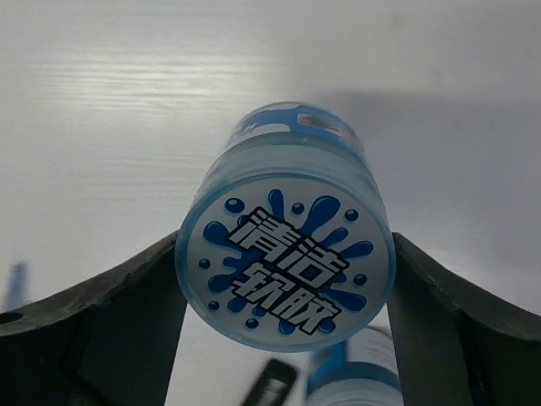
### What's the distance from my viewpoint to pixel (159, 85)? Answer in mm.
about 254 millimeters

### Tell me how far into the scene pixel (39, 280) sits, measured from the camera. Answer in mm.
about 307 millimeters

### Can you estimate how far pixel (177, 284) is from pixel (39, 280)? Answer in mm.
about 220 millimeters

